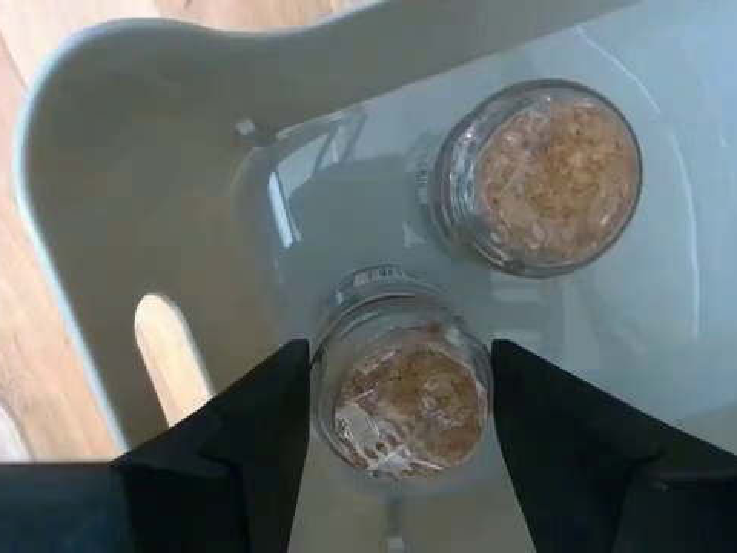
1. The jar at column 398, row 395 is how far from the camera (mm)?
88 mm.
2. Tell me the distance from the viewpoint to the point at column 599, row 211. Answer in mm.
94 mm.
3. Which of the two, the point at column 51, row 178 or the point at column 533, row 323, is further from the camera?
The point at column 533, row 323.
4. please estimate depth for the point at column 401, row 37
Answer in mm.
143 mm.
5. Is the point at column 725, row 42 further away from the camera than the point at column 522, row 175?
Yes.
